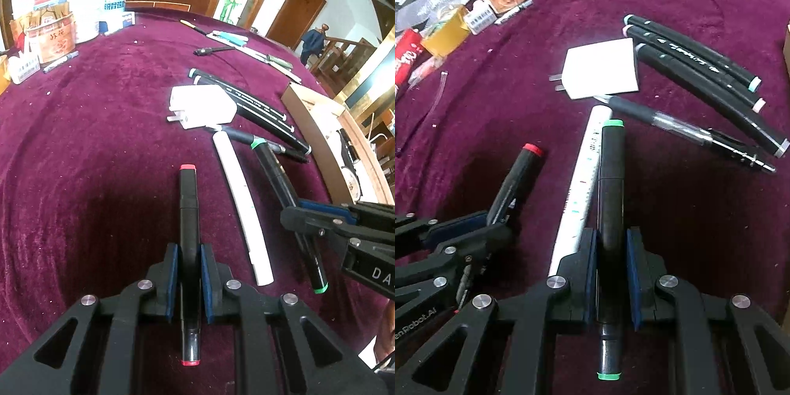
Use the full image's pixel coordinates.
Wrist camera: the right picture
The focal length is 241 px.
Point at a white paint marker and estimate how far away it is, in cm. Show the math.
Location: (583, 180)
Edge pixels: (568, 188), (592, 194)
Size in the image = √((592 - 568)² + (194 - 188)²) = 25 px
Physical size ≈ 1.6 cm
Distance = focal length × physical size / size in the image = 241 × 1.6 / 25 = 15.4 cm
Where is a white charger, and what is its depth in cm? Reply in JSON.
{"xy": [601, 68], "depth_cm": 17.0}
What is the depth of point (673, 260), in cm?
13.7
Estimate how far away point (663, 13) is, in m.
0.22
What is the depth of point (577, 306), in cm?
7.0
